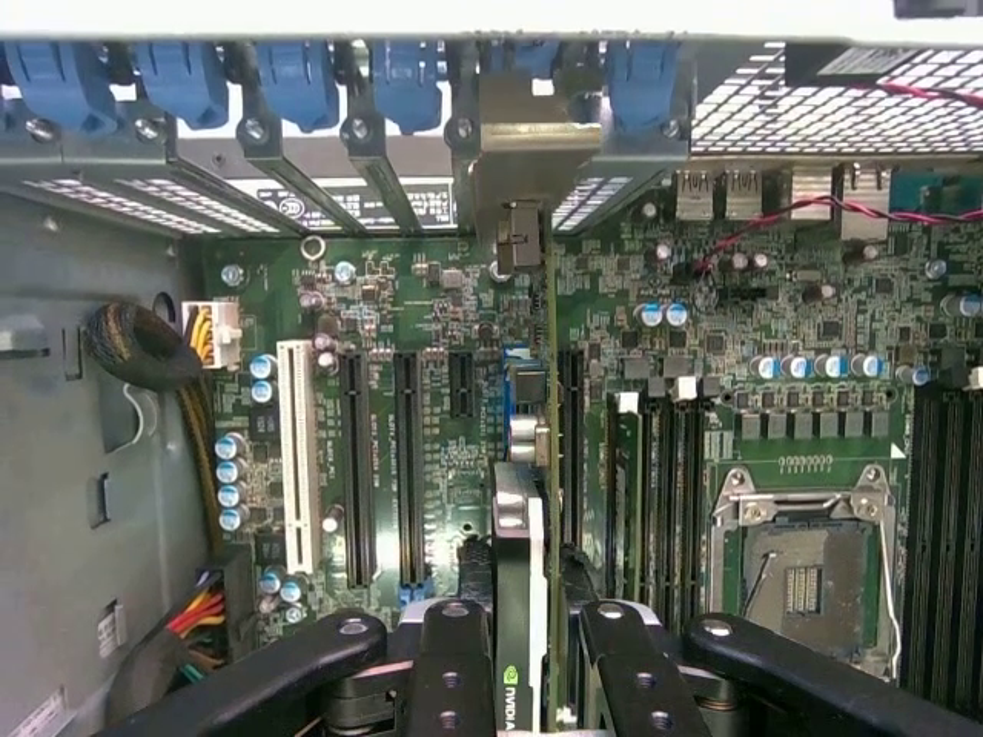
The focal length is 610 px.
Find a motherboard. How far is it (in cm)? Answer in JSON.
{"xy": [768, 338], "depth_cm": 23.5}
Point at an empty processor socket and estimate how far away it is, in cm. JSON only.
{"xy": [807, 576], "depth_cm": 24.3}
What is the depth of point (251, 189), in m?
0.151
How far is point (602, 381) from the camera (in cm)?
23.4
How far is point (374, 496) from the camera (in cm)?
23.4
